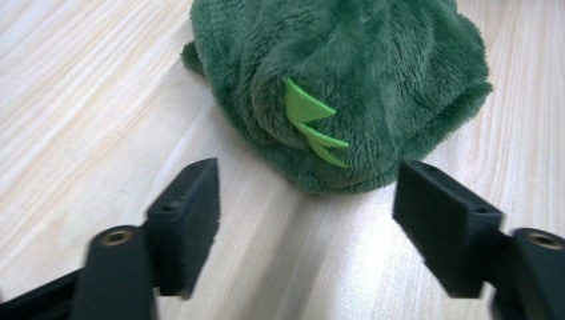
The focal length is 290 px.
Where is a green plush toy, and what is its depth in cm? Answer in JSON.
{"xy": [345, 78], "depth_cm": 11.4}
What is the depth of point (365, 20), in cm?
11.7
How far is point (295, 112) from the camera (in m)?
0.12
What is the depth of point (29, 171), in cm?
14.6
